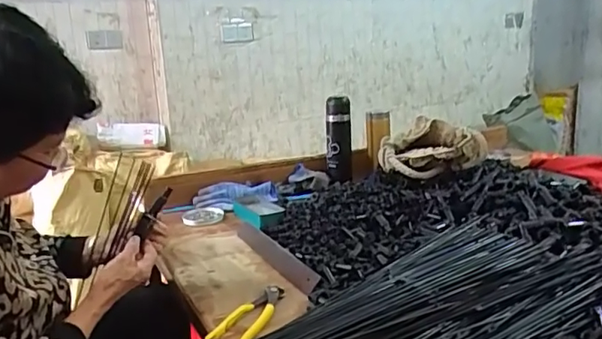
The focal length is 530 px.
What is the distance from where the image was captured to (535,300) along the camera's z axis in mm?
662

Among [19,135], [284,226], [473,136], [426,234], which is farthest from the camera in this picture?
[473,136]

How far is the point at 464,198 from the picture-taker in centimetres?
107.8

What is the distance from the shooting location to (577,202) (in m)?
0.97

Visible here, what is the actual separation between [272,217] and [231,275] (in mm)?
211

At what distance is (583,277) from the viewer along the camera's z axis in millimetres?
687

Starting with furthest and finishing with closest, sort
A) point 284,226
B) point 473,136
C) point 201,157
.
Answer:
1. point 201,157
2. point 473,136
3. point 284,226

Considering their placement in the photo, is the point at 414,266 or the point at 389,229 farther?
the point at 389,229

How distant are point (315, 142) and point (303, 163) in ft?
5.07

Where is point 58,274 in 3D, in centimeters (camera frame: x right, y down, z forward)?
(-38.2, 16.6, 83.6)

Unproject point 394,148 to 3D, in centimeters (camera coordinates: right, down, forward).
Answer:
(21.9, -5.0, 124.5)

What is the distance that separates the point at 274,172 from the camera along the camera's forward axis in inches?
52.60

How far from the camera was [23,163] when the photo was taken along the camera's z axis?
0.67 m

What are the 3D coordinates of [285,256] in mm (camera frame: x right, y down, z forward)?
(-27, 152, 921)

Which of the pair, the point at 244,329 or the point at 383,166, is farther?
the point at 383,166

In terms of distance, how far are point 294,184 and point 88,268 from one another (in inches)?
20.75

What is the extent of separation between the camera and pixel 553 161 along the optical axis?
4.195ft

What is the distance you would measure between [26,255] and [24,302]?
14.5 centimetres

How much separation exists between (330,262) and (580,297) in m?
0.36

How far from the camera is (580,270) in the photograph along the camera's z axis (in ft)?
2.30

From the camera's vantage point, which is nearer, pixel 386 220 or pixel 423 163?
pixel 386 220

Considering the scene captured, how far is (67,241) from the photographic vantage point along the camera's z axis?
97.6 cm

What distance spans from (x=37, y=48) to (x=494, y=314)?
2.053 feet
